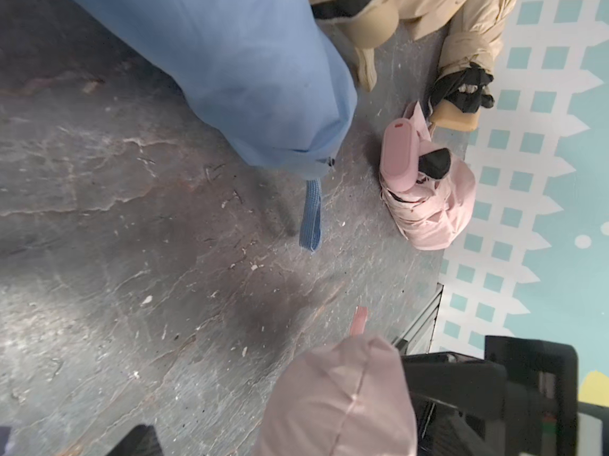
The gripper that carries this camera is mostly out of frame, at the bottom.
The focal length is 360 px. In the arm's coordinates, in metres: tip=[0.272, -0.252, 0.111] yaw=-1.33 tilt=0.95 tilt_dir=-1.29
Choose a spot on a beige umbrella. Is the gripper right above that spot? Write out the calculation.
Beige umbrella: at (471, 48)
Spot straight below the gripper: (103, 316)
Error right in the picture ≈ 0.384 m
Error up in the picture ≈ 0.102 m
Picture right, in the arm's axes = (cos(yaw), sin(yaw)) = (cos(-1.33), sin(-1.33)) = (0.238, -0.971)
Picture up, in the arm's axes = (-sin(yaw), cos(yaw)) = (0.971, 0.238)
Move = error right · picture right + error up · picture up = 0.384 · (0.238, -0.971) + 0.102 · (0.971, 0.238) = (0.190, -0.349) m
New position = tip + move = (0.272, -0.252) + (0.190, -0.349) = (0.462, -0.601) m
Length of the move = √(0.190² + (-0.349)²) = 0.397 m
Lined up (within 0.02 m)? 0.397 ≥ 0.02, so no
